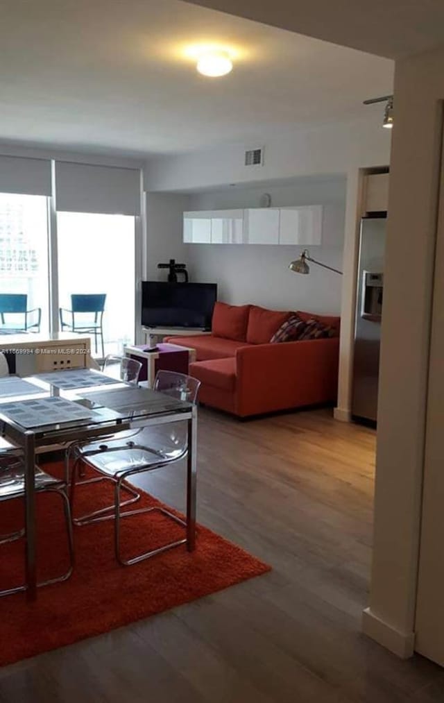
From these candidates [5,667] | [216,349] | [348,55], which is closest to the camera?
[5,667]

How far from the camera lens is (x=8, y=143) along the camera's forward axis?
7023 millimetres

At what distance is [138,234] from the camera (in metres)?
8.34

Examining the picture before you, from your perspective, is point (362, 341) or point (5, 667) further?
point (362, 341)

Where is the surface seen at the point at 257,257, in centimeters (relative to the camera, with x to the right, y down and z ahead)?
(41, -109, 754)

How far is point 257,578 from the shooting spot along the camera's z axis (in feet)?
9.93

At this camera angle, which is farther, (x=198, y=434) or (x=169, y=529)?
(x=198, y=434)

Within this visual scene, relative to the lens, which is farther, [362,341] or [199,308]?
[199,308]

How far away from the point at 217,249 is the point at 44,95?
11.9ft

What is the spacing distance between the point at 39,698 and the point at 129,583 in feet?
2.53

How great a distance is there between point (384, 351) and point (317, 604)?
1175 millimetres

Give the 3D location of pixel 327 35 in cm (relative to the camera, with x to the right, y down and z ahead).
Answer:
(34, -103, 213)

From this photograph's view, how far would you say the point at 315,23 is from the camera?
2.03 meters

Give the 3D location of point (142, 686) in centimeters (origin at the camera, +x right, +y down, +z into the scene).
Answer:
(-28, 117, 228)

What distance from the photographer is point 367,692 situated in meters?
2.26

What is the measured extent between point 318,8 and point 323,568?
240 cm

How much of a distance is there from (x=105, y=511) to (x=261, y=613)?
1.28m

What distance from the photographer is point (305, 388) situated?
608 cm

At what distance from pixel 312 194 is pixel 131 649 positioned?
5288 mm

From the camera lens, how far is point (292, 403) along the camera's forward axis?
602 cm

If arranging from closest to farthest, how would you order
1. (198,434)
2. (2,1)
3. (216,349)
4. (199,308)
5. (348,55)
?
1. (2,1)
2. (348,55)
3. (198,434)
4. (216,349)
5. (199,308)

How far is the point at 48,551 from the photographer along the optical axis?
3215mm

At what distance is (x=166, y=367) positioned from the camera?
6402mm
